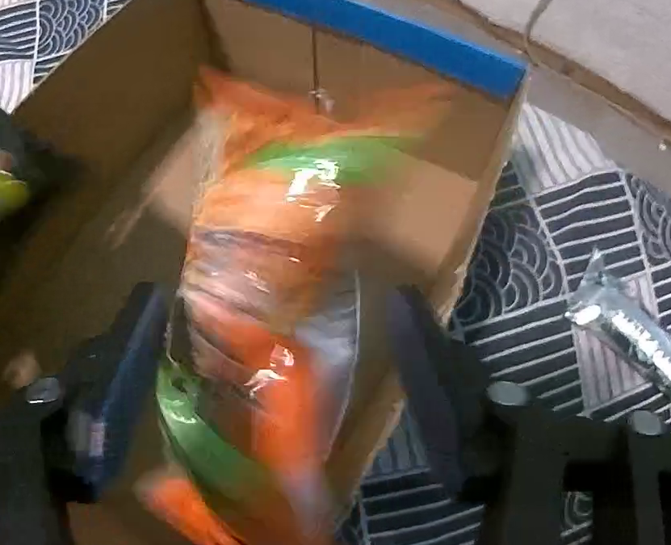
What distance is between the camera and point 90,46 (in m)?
0.233

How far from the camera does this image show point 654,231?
295 millimetres

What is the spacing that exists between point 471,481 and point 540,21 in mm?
878

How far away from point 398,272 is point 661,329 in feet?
0.576

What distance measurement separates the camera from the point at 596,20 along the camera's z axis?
668 mm

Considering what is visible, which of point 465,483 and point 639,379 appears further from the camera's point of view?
point 639,379

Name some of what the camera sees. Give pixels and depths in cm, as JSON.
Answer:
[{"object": "silver bar", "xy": [643, 345], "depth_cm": 26.1}]

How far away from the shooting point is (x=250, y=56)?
320 millimetres

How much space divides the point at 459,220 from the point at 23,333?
11.36 inches

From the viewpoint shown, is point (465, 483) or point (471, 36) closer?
point (465, 483)

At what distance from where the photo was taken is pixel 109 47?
247 millimetres

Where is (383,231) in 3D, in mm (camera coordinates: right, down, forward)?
(30, -25, 313)

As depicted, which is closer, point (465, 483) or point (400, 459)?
point (465, 483)

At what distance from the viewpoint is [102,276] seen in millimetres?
296

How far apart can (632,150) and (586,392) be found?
663 mm

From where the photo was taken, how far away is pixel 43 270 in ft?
0.941

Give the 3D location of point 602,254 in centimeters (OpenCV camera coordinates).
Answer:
(17.5, -0.4, 29.3)

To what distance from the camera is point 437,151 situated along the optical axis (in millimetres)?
310
